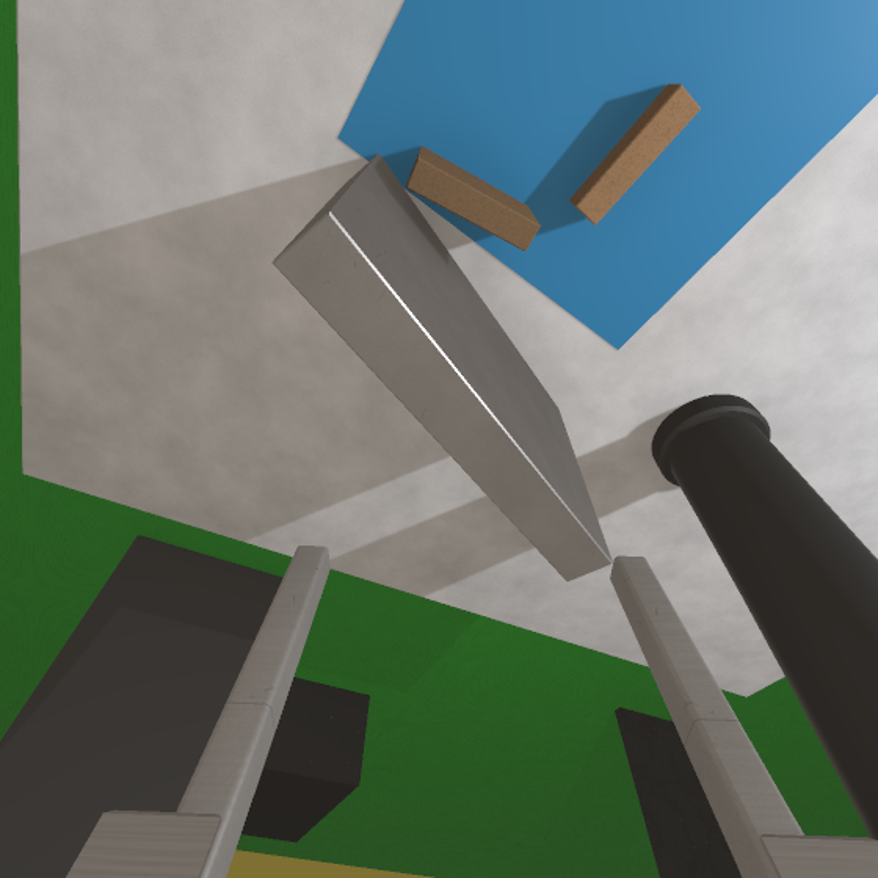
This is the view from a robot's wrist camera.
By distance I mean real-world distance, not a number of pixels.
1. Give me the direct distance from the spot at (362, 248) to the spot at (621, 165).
0.193 meters.
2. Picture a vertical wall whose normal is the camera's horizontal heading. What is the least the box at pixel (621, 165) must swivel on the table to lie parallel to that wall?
52 degrees.
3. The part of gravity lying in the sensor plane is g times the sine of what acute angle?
37 degrees.
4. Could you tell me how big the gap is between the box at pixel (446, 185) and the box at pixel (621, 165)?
0.026 meters.
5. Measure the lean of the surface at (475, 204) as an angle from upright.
90 degrees.
